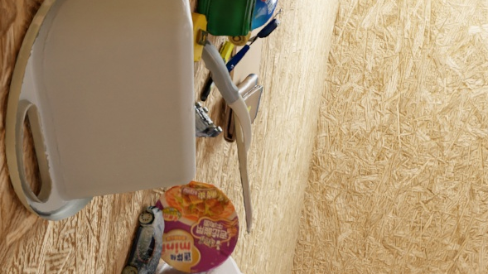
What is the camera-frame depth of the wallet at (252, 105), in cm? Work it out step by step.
Edges: (257, 75), (225, 140)
Physical size across the line of sight ≈ 11.8 cm
Size in the image = √((257 - 225)² + (140 - 75)²) = 72 px
Focal length ≈ 760 px
Depth = focal length · physical size / size in the image = 760 · 11.8 / 72 = 124.6 cm
